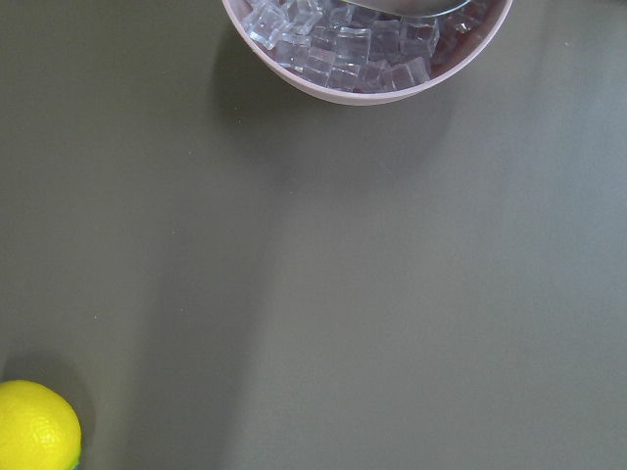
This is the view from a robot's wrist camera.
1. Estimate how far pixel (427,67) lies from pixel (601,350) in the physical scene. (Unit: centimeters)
27.0 cm
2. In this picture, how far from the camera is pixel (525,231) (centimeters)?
37.6 cm
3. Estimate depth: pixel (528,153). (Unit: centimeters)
37.8 cm
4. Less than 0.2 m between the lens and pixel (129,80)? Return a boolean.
false
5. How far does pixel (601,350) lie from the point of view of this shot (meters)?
0.373 m
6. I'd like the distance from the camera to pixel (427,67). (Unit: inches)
12.7 in
